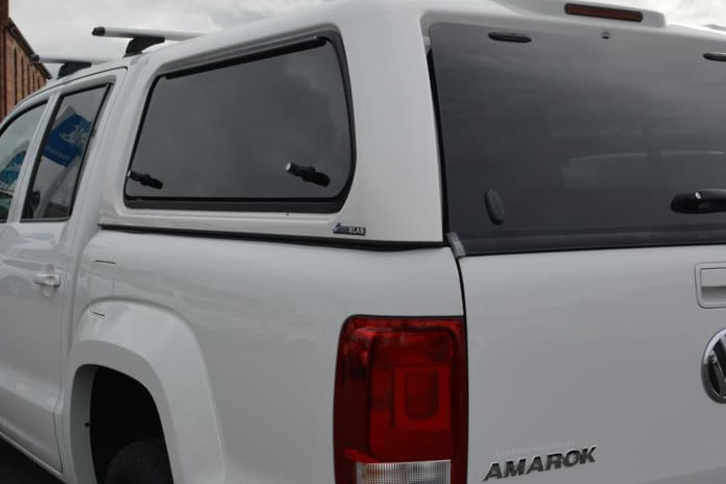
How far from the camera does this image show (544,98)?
2.75m

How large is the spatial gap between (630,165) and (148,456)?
157cm

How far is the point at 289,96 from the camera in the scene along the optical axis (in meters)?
2.86

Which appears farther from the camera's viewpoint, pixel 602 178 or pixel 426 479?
pixel 602 178

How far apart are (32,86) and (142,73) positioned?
4284 centimetres

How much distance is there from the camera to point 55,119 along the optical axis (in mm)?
4312

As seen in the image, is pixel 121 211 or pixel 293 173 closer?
pixel 293 173

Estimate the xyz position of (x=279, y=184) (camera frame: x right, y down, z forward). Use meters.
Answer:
(-0.21, -0.15, 2.78)

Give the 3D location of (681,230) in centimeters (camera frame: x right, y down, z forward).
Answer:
(81, -3, 268)

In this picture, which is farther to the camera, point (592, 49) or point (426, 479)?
point (592, 49)

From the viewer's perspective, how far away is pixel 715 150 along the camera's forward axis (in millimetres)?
2952

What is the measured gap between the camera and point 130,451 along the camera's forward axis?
3152mm

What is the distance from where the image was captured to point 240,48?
10.3 feet

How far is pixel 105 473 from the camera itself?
3.56m

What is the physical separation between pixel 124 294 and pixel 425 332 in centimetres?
126

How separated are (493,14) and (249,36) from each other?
73 centimetres

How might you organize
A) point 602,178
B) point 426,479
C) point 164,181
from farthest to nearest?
point 164,181
point 602,178
point 426,479

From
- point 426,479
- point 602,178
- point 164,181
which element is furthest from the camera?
point 164,181

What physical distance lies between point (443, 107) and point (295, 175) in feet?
1.41

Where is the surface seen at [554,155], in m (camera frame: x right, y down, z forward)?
(0.48, -0.22, 2.67)

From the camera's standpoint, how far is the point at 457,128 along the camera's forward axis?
253 centimetres

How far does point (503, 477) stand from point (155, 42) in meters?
2.41

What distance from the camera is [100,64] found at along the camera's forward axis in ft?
13.9
